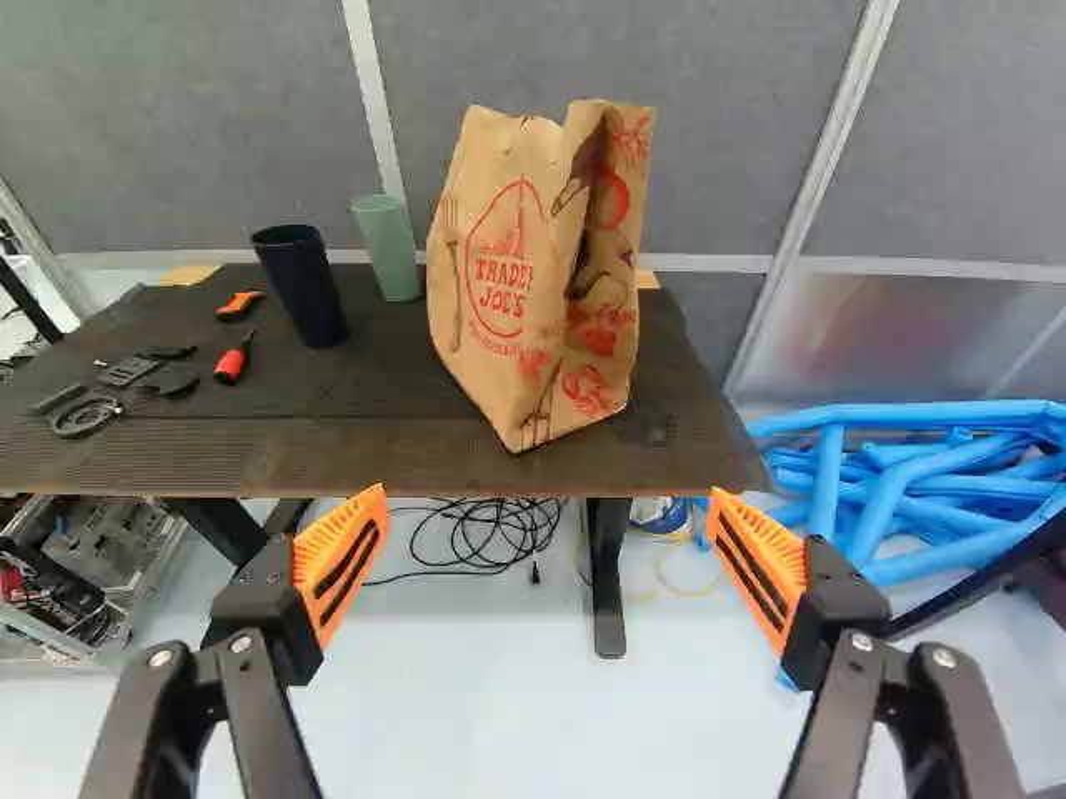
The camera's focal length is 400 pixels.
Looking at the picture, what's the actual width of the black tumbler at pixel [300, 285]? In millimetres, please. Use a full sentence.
A gripper closing on the black tumbler at pixel [300, 285] needs an opening of about 78 mm.
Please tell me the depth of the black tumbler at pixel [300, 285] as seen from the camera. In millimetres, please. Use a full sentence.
Relative to the camera, the black tumbler at pixel [300, 285] sits at a depth of 564 mm.
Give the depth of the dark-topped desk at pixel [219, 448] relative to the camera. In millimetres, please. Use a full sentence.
The distance between the lens and the dark-topped desk at pixel [219, 448] is 471 mm.
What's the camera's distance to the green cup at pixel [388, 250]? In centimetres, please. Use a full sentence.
The green cup at pixel [388, 250] is at a depth of 68.8 cm.
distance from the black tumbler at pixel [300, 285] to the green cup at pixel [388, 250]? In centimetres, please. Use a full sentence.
As the crow flies, the black tumbler at pixel [300, 285] to the green cup at pixel [388, 250] is 17.8 cm.
